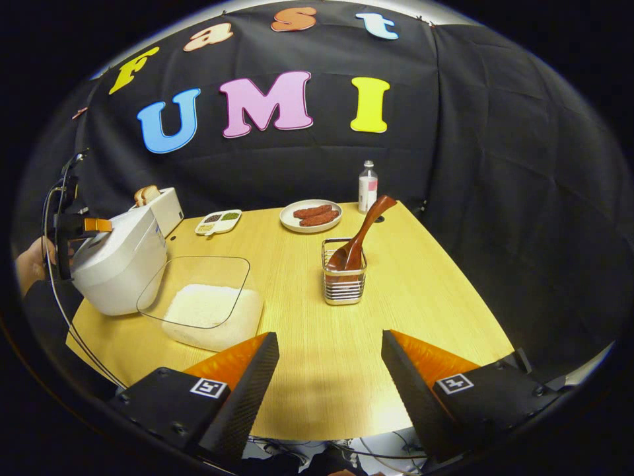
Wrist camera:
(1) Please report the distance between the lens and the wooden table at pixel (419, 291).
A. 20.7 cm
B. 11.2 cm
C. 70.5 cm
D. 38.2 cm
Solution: D
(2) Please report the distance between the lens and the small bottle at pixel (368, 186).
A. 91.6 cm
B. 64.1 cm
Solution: B
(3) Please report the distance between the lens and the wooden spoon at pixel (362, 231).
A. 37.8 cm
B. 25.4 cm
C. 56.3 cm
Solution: A
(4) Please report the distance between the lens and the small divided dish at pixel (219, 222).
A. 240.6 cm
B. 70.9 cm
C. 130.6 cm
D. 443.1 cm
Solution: B
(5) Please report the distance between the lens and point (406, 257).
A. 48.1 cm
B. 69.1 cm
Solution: A
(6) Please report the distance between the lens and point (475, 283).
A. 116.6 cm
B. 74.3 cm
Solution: B
